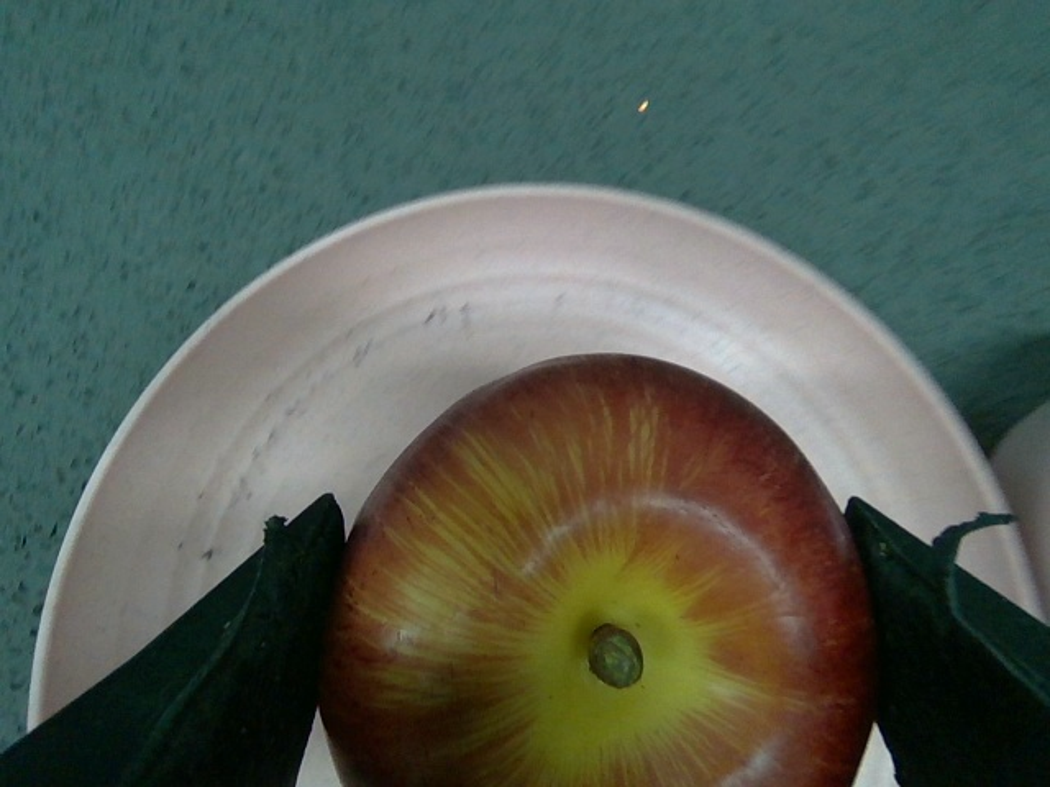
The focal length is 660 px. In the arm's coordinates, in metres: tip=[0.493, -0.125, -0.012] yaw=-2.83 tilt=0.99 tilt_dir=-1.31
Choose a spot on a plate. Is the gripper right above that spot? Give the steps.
Plate: at (304, 386)
Where the gripper would land: (590, 521)
Gap right in the image ≈ -0.062 m
Gap up in the image ≈ 0.049 m
Image right, in the arm's axes = (cos(yaw), sin(yaw)) = (cos(-2.83), sin(-2.83)) = (-0.952, -0.307)
Image up, in the arm's axes = (-sin(yaw), cos(yaw)) = (0.307, -0.952)
Move = gap right · image right + gap up · image up = -0.062 · (-0.952, -0.307) + 0.049 · (0.307, -0.952) = (0.074, -0.028) m
New position = tip + move = (0.493, -0.125) + (0.074, -0.028) = (0.567, -0.153) m
Length of the move = √(0.074² + (-0.028)²) = 0.079 m
Lined up (within 0.02 m)? 0.079 ≥ 0.02, so no
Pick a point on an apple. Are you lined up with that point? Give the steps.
Apple: at (602, 586)
Where the gripper would land: (590, 521)
Gap right in the image ≈ -0.002 m
Gap up in the image ≈ -0.014 m
Image right, in the arm's axes = (cos(yaw), sin(yaw)) = (cos(-2.83), sin(-2.83)) = (-0.952, -0.307)
Image up, in the arm's axes = (-sin(yaw), cos(yaw)) = (0.307, -0.952)
Move = gap right · image right + gap up · image up = -0.002 · (-0.952, -0.307) + (-0.014) · (0.307, -0.952) = (-0.002, 0.014) m
New position = tip + move = (0.493, -0.125) + (-0.002, 0.014) = (0.491, -0.111) m
Length of the move = √((-0.002)² + 0.014²) = 0.014 m
Lined up (within 0.02 m)? 0.014 < 0.02, so yes
